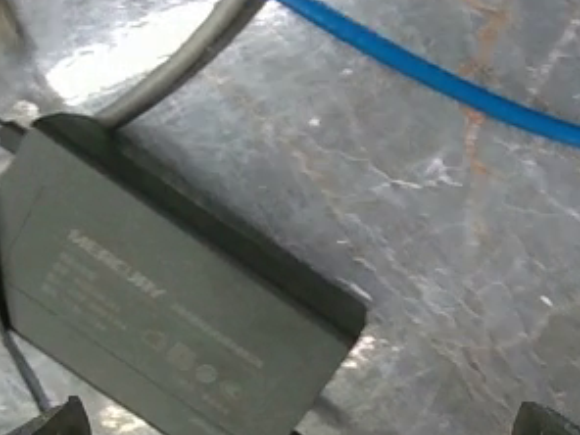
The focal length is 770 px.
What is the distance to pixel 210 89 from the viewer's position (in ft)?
0.788

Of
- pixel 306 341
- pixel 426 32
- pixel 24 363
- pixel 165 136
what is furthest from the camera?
pixel 24 363

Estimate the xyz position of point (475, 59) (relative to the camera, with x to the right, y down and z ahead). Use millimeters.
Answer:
(53, -44, 223)

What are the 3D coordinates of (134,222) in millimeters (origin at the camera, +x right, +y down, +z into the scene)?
(-41, 2, 207)

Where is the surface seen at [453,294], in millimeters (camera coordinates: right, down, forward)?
(50, 24, 231)

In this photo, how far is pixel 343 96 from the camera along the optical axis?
0.232 meters

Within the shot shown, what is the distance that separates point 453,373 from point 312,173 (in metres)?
0.076

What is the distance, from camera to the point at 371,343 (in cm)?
23.8

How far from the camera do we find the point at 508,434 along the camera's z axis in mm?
232

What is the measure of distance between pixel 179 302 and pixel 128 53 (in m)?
0.083

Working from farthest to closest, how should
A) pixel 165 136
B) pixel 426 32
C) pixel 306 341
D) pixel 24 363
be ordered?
pixel 24 363
pixel 165 136
pixel 426 32
pixel 306 341

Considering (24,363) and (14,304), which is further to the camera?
(24,363)

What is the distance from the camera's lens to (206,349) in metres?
0.210

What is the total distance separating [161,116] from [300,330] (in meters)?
0.085

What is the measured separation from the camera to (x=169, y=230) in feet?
0.676

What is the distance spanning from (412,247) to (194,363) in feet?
0.243

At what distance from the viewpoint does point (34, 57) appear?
25.1 cm

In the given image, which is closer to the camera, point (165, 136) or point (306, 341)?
point (306, 341)

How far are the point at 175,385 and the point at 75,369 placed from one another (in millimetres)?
30

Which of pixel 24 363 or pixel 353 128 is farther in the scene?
pixel 24 363

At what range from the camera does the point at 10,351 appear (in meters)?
0.265

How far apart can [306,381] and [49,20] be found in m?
0.138

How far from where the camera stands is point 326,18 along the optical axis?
0.741 ft
